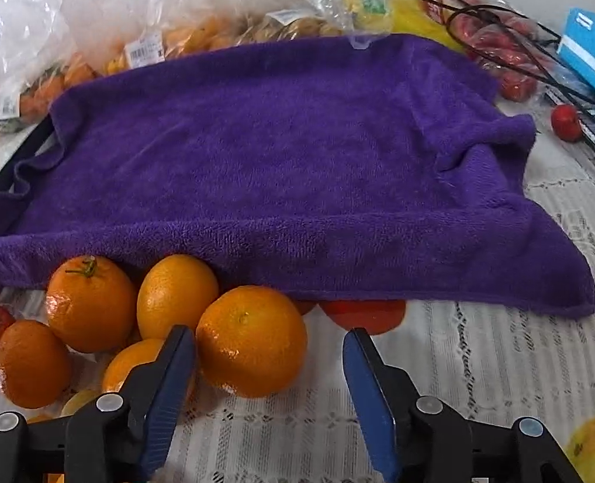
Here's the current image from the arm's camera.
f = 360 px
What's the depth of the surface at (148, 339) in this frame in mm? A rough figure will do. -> 128 millimeters
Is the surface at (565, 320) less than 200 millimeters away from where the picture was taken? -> yes
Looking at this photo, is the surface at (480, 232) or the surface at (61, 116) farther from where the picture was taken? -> the surface at (61, 116)
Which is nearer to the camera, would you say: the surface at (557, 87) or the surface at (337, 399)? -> the surface at (337, 399)
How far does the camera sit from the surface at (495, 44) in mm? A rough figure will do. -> 240 millimeters
